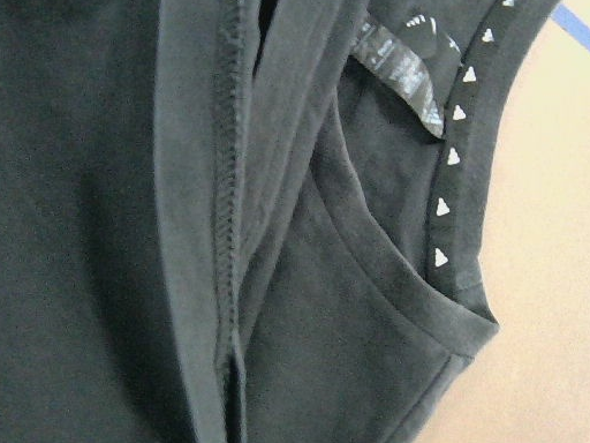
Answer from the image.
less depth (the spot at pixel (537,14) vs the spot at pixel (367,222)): The spot at pixel (367,222)
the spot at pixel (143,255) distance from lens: 6 in
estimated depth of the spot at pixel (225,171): 6 in
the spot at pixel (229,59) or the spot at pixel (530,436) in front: The spot at pixel (229,59)
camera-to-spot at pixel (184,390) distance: 6 in
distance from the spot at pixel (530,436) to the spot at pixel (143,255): 7 in
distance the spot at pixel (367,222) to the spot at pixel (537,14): 5 in
